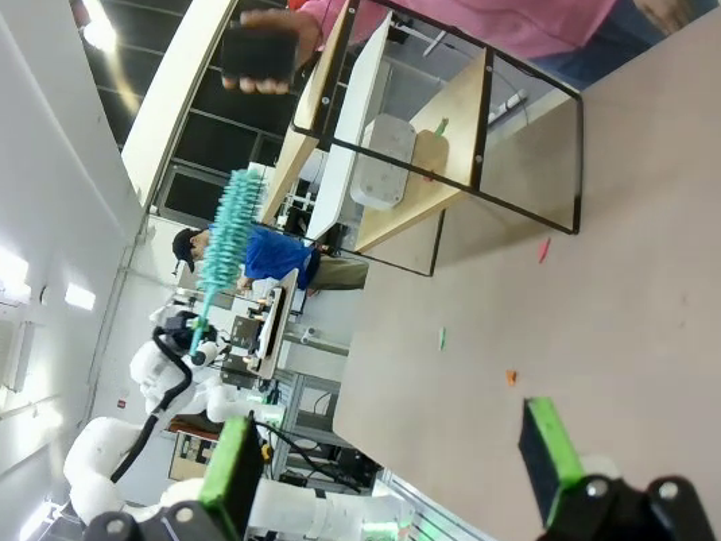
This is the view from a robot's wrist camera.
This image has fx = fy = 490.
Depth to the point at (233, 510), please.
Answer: Maybe 10.4 centimeters.
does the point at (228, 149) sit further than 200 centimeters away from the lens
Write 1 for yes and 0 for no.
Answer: 1
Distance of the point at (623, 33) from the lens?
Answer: Roughly 62.0 centimeters from the viewpoint.
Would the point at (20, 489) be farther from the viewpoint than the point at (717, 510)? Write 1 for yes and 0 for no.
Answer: 1
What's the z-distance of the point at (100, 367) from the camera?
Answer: I'd say 494.2 centimeters.
